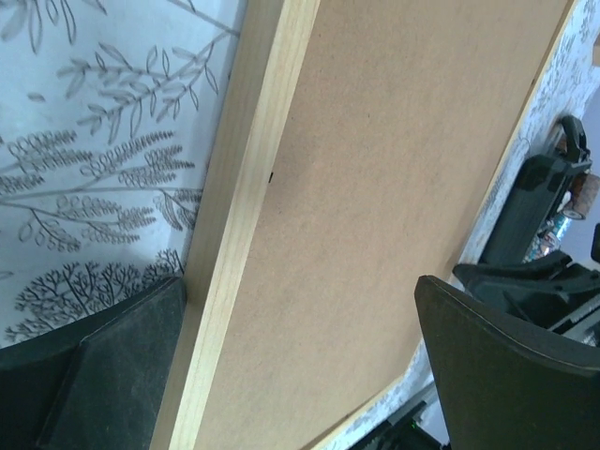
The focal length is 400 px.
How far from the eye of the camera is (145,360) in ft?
0.368

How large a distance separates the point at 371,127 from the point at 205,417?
158mm

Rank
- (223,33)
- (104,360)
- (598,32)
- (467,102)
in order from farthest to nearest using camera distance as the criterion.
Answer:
(598,32) > (467,102) > (223,33) > (104,360)

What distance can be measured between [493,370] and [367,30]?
0.134 metres

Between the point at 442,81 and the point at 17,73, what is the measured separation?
20.9cm

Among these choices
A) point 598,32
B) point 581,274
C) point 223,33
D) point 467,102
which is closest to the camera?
point 223,33

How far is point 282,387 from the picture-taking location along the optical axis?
24.1 cm

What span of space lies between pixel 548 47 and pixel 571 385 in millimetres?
406

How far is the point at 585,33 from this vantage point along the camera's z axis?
18.86 inches

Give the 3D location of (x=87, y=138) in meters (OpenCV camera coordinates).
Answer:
(-0.056, -0.023, 0.106)

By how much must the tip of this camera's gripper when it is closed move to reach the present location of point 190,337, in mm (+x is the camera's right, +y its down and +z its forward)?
(-42, 22, 3)

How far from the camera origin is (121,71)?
4.14 inches

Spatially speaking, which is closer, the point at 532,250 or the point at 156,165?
the point at 156,165

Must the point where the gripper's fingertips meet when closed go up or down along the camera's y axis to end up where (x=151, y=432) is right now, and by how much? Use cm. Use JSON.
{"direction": "down", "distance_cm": 4.1}

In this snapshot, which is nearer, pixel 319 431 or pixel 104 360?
pixel 104 360

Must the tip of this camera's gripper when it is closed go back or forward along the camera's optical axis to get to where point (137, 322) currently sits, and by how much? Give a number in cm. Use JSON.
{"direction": "back", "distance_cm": 4.2}

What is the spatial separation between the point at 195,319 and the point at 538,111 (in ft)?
1.568

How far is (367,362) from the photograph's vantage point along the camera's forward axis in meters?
0.352

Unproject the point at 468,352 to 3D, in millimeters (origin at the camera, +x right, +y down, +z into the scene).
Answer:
(43, 32, 101)

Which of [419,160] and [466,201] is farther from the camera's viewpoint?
[466,201]

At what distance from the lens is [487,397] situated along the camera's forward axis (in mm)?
90

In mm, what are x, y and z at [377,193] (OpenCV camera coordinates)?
(43, -18, 226)

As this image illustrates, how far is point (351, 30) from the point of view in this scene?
0.155 m

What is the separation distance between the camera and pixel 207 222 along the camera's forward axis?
0.463 feet

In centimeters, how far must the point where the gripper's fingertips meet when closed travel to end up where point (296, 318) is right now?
7.5

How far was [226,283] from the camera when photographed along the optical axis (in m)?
0.150

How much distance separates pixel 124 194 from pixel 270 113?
5.2 centimetres
